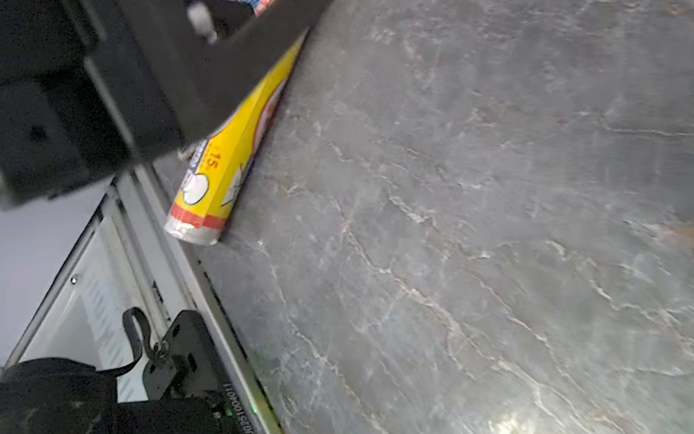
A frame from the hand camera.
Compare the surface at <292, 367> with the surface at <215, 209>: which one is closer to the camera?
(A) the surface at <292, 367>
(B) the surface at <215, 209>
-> A
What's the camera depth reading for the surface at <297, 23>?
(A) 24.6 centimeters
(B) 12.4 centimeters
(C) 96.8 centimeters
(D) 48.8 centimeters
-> B
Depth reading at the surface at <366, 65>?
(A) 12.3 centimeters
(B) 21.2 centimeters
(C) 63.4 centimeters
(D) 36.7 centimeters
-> D
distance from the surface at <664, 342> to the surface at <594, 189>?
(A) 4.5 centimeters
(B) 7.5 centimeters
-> B
